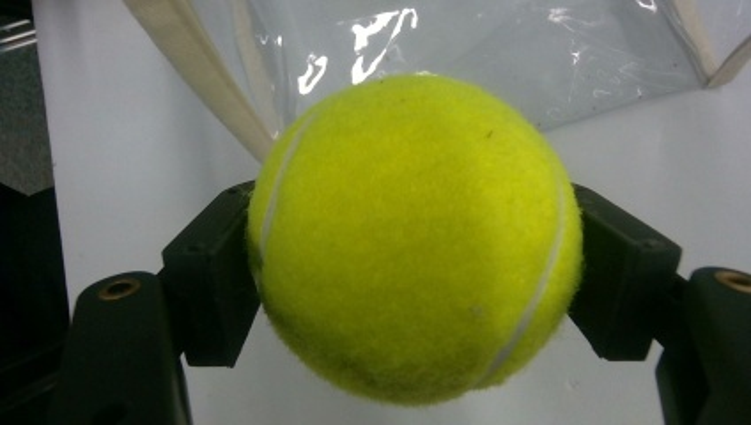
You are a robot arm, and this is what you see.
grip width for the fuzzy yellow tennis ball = 0.068 m
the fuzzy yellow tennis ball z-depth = 0.068 m
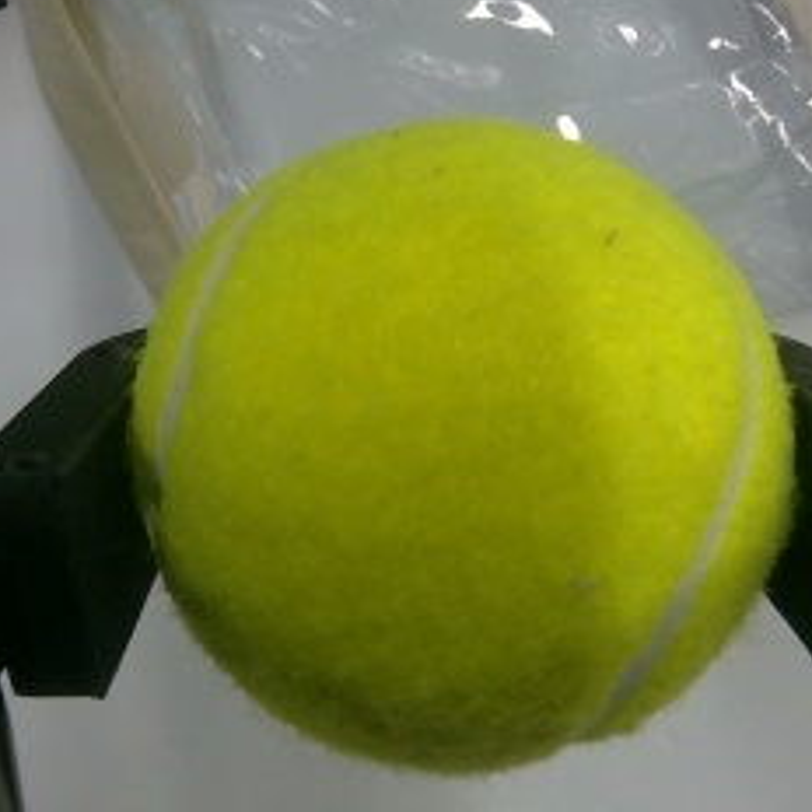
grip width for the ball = 0.069 m
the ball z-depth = 0.068 m
